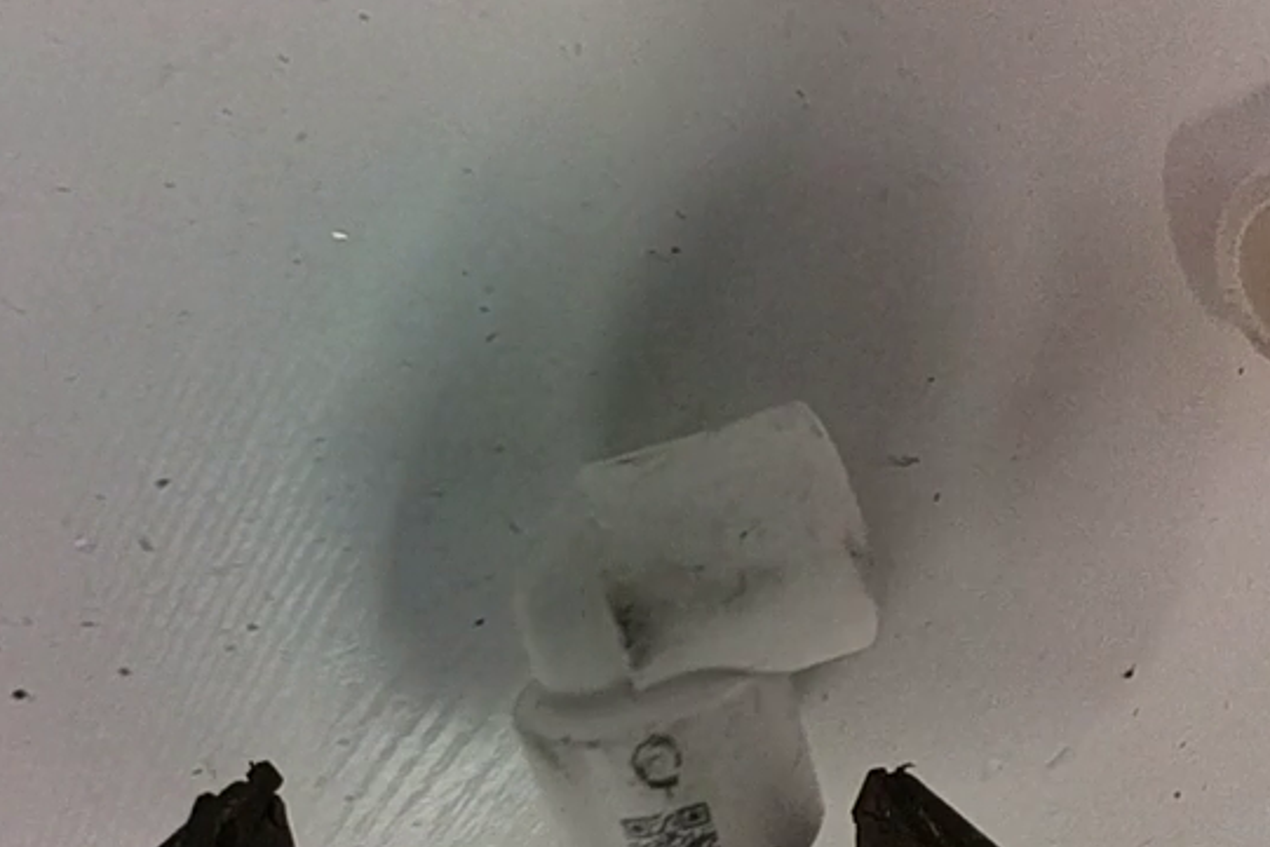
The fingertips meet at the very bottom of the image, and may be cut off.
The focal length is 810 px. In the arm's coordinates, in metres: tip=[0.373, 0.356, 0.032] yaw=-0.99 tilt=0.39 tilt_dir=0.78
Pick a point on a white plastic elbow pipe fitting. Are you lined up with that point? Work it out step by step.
White plastic elbow pipe fitting: at (691, 634)
Going straight down, the gripper lands at: (598, 721)
Gap right in the image ≈ 0.013 m
Gap up in the image ≈ 0.024 m
Image right, in the arm's axes = (cos(yaw), sin(yaw)) = (cos(-0.99), sin(-0.99)) = (0.549, -0.836)
Image up, in the arm's axes = (-sin(yaw), cos(yaw)) = (0.836, 0.549)
Move = gap right * image right + gap up * image up = 0.013 * (0.549, -0.836) + 0.024 * (0.836, 0.549) = (0.027, 0.002) m
New position = tip + move = (0.373, 0.356) + (0.027, 0.002) = (0.400, 0.358) m
Length of the move = sqrt(0.027^2 + 0.002^2) = 0.027 m
Lined up (within 0.02 m)? 0.027 >= 0.02, so no
